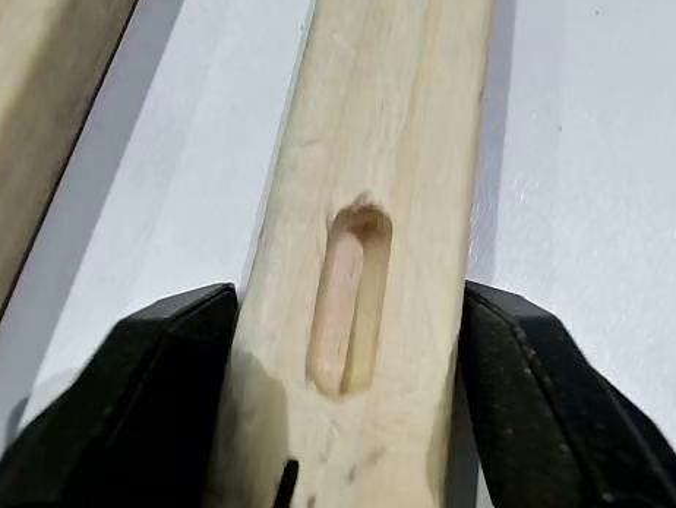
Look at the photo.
Q1. is the spot at [300, 230] closer than 6cm to the camera
A1. no

Q2. Checking: how far is the spot at [12, 350] from my camera right now? [cm] Tell me briefly.
A2. The spot at [12, 350] sits 10.1cm from the camera.

Q3. Looking at this photo, what's the depth of the spot at [400, 242]? [cm] Tell me briefly.
A3. The spot at [400, 242] appears at a camera distance of 8.4cm.

